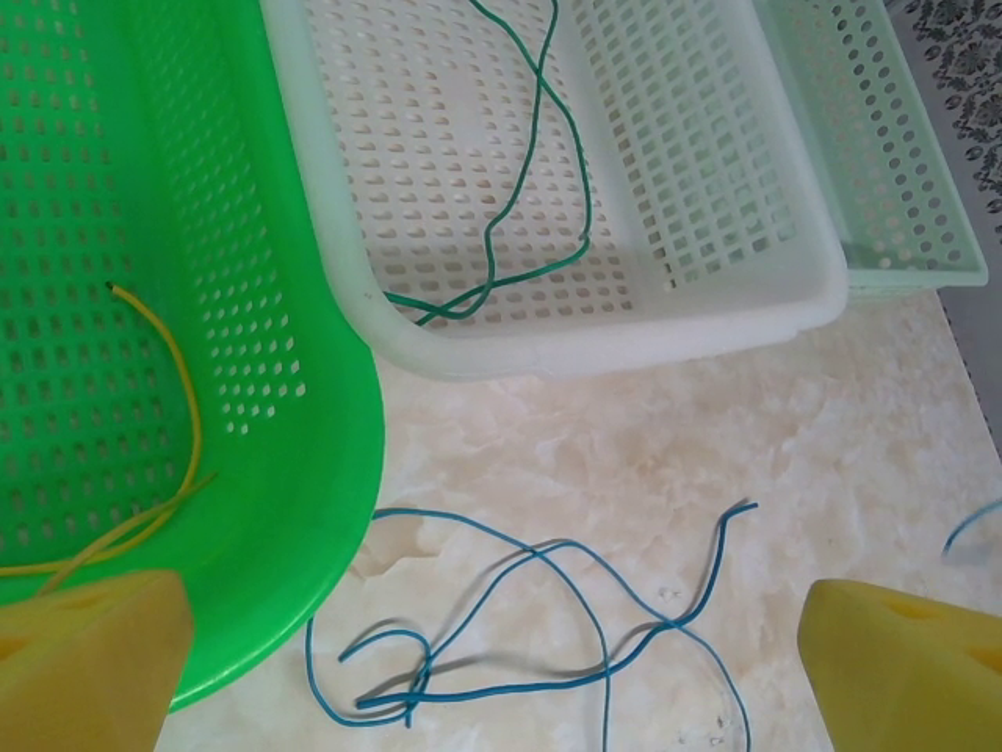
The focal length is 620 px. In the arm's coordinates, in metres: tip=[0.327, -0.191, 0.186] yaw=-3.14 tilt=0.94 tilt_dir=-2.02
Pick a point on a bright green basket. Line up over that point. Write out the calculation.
Bright green basket: pixel (151, 179)
Where the gripper would land: (339, 607)
Offset right in the picture ≈ -0.068 m
Offset up in the picture ≈ 0.161 m
Picture right, in the arm's axes = (cos(yaw), sin(yaw)) = (cos(-3.14), sin(-3.14)) = (-1.000, -0.002)
Picture up, in the arm's axes = (-sin(yaw), cos(yaw)) = (0.002, -1.000)
Move = offset right × picture right + offset up × picture up = -0.068 × (-1.000, -0.002) + 0.161 × (0.002, -1.000) = (0.068, -0.161) m
New position = tip + move = (0.327, -0.191) + (0.068, -0.161) = (0.395, -0.352) m
Length of the move = √(0.068² + (-0.161)²) = 0.175 m
Lined up before the move (within 0.02 m)? 0.175 ≥ 0.02, so no
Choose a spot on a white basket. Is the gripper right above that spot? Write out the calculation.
White basket: pixel (714, 259)
Where the gripper would land: (339, 607)
Offset right in the picture ≈ 0.206 m
Offset up in the picture ≈ 0.186 m
Picture right, in the arm's axes = (cos(yaw), sin(yaw)) = (cos(-3.14), sin(-3.14)) = (-1.000, -0.002)
Picture up, in the arm's axes = (-sin(yaw), cos(yaw)) = (0.002, -1.000)
Move = offset right × picture right + offset up × picture up = 0.206 × (-1.000, -0.002) + 0.186 × (0.002, -1.000) = (-0.206, -0.186) m
New position = tip + move = (0.327, -0.191) + (-0.206, -0.186) = (0.121, -0.377) m
Length of the move = √((-0.206)² + (-0.186)²) = 0.278 m
Lined up (within 0.02 m)? 0.278 ≥ 0.02, so no
